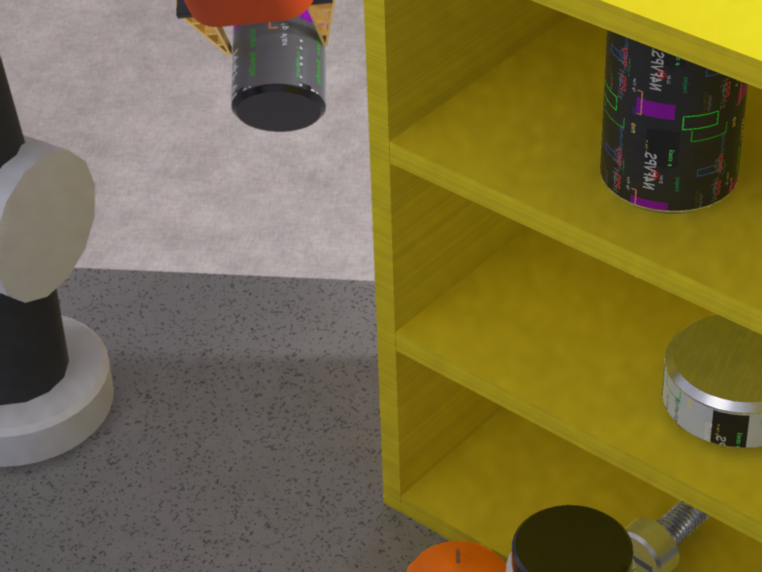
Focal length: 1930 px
From the camera's point of view, is pixel (594,264) more than 0.5 metres away?

Yes.

Work out how far the bolt at (663,537) is from the camera's viewpoint.

About 1.17 metres.

Please compute the straight-line distance between the bolt at (663,537) and the can at (279,74).

About 0.50 metres.

How far from the camera would you say the can at (279,74) is?

About 1.48 metres.

Is the camera closer to pixel (617,195) than to pixel (423,387)?

Yes.

